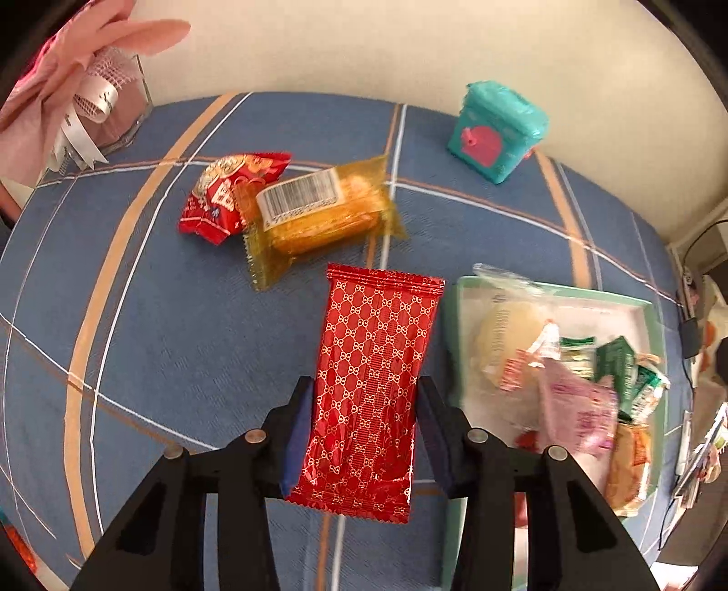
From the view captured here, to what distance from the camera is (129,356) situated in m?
0.148

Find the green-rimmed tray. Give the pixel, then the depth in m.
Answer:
(455, 318), 0.160 m

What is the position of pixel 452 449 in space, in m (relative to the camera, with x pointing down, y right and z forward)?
(0.040, 0.027, 0.072)

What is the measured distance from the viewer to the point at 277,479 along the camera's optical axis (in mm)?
62

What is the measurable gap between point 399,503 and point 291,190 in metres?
0.169

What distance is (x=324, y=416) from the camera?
0.352 feet

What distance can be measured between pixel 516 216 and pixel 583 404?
0.604ft

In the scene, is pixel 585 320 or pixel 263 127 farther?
pixel 263 127

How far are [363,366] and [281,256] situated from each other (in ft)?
0.320

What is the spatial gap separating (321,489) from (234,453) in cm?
5.0

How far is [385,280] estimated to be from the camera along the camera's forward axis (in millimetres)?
122

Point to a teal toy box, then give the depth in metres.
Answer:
(496, 132), 0.192 metres

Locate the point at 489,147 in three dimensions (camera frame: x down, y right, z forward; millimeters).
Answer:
(-156, 120, 211)

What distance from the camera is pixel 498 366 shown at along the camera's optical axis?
0.130 metres

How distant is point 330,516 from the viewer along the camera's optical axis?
0.137 m

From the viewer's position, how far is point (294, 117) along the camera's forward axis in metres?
0.239

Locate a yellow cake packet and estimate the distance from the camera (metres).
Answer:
(319,214), 0.155 metres

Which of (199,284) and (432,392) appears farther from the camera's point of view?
(199,284)

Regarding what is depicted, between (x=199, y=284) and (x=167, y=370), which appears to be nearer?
(x=167, y=370)

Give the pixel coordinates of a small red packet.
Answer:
(219,196)

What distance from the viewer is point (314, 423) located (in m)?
0.106
